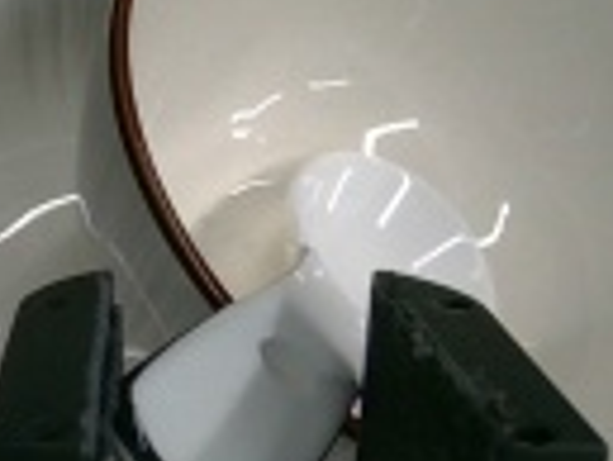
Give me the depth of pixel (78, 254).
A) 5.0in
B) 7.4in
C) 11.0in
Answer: B) 7.4in
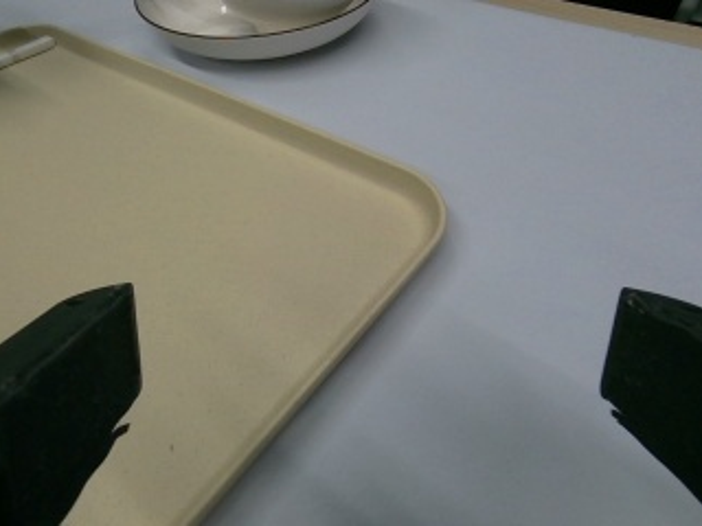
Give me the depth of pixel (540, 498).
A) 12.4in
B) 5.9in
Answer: B) 5.9in
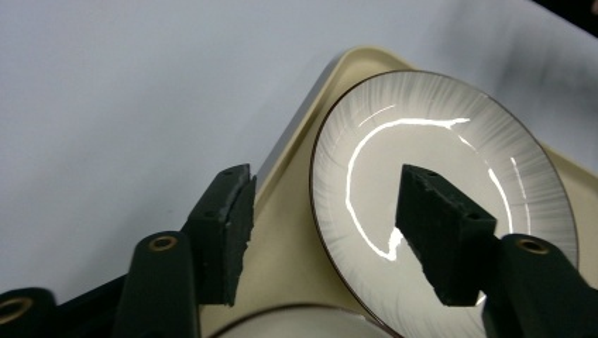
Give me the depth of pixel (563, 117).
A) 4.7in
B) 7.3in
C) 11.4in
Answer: C) 11.4in
